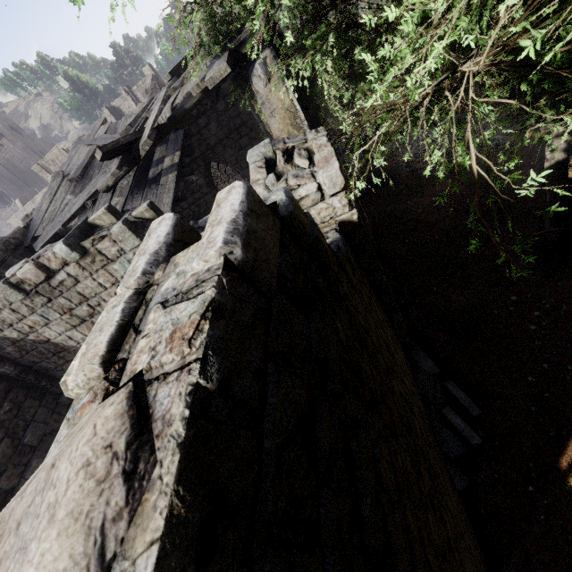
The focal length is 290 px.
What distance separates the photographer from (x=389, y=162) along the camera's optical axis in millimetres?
15703

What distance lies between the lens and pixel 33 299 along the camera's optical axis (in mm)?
6098

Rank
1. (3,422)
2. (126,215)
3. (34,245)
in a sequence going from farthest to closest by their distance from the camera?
(34,245) > (3,422) > (126,215)

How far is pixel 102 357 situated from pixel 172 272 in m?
0.46

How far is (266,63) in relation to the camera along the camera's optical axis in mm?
5598

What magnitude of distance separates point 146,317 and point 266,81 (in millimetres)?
6086

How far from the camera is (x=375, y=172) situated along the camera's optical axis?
14.3 metres

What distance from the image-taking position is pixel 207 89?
6.47 meters

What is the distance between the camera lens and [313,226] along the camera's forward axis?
2.37 meters

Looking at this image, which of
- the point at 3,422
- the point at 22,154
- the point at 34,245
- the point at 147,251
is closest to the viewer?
the point at 147,251

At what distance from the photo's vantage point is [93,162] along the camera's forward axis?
1091 cm

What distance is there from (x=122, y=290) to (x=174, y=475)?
3.54 feet

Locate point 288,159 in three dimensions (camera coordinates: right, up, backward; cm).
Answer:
(4, 198, -448)

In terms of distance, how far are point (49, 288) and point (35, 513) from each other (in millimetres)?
6731

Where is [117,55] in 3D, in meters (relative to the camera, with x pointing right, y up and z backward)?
(-45.65, 62.36, -77.50)

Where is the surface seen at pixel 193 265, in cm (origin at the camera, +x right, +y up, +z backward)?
(-40, 9, -123)

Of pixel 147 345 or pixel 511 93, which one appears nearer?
pixel 147 345

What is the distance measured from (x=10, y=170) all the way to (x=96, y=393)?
273 ft

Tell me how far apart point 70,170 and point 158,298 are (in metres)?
13.2

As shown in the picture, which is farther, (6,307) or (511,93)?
(6,307)

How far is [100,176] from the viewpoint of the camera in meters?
9.62

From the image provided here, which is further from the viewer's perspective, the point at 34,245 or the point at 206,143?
the point at 206,143

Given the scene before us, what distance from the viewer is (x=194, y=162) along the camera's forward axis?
44.5ft
